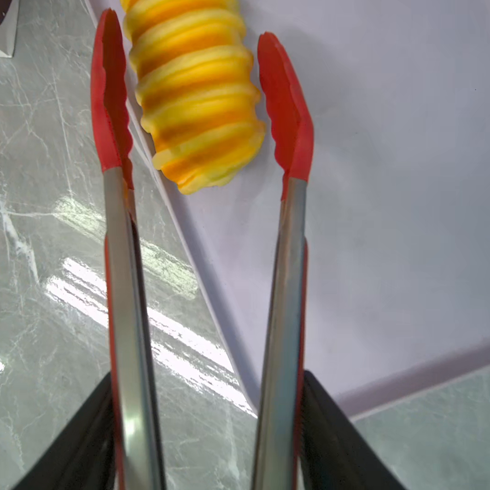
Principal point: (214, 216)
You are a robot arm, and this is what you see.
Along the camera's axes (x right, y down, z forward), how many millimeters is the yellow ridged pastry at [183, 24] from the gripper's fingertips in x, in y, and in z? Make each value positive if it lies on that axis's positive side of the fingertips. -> -13, -136, 57
